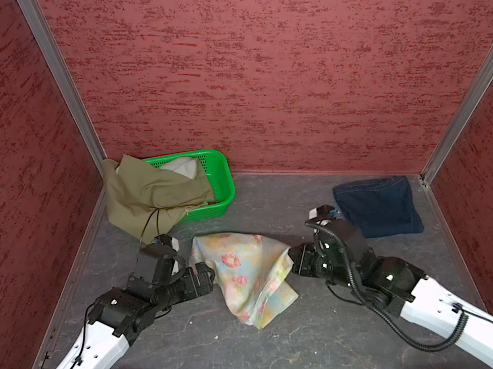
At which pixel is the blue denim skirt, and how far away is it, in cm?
(372, 207), 112.5 cm
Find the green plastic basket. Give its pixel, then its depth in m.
(218, 170), 1.186 m
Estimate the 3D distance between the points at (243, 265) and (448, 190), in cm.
78.2
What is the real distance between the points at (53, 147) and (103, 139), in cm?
22.8
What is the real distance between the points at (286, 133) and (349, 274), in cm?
69.0
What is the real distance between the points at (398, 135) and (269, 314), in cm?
74.0
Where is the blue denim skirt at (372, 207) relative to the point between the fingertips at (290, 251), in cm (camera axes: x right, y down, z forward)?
31.7, -9.7, 37.1
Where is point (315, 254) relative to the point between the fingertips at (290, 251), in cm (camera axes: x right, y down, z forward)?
3.8, -0.8, -10.2
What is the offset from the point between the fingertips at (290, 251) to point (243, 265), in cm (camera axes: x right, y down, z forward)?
-11.1, 5.8, 14.2
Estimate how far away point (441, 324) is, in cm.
47.9
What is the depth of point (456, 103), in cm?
105.4
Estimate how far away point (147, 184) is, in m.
1.155
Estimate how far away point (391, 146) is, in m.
1.179
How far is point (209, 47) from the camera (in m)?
0.907
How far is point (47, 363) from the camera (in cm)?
83.8
